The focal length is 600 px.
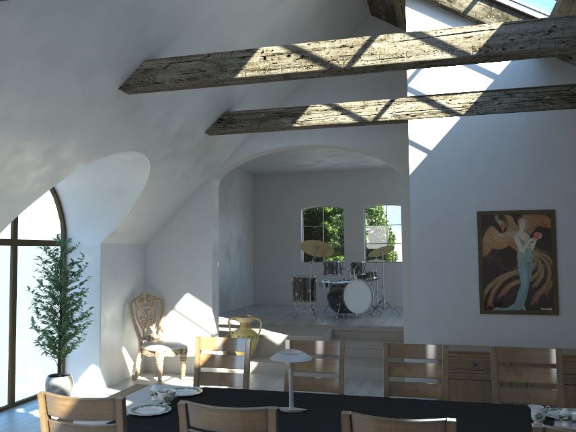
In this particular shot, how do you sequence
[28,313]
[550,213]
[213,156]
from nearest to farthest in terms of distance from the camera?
[550,213], [28,313], [213,156]

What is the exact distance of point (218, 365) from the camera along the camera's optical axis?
4.73 metres

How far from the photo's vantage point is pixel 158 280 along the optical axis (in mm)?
8410

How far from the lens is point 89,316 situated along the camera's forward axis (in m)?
6.77

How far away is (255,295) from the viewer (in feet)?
44.0

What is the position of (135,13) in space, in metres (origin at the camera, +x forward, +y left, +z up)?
(4.51, 1.16, 1.54)

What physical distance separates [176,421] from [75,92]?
9.13ft

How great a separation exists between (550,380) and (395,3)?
4.65m

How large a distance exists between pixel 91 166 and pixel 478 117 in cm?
431

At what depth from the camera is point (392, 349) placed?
174 inches

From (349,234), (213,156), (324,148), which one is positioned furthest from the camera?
(349,234)

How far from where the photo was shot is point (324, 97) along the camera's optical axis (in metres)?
7.98

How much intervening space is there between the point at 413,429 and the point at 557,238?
13.9 ft

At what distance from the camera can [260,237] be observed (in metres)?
13.5

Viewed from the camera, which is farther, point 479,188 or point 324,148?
point 324,148

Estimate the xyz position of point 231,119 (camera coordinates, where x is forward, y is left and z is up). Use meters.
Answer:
(6.94, 0.66, 1.12)

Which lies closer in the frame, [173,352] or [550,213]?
[550,213]

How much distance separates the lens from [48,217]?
23.5 ft

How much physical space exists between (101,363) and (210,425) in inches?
202

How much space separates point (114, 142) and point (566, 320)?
4.76m

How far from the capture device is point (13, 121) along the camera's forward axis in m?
4.46

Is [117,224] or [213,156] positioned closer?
[117,224]

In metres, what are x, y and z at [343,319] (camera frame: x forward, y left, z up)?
(10.33, -0.96, -1.79)
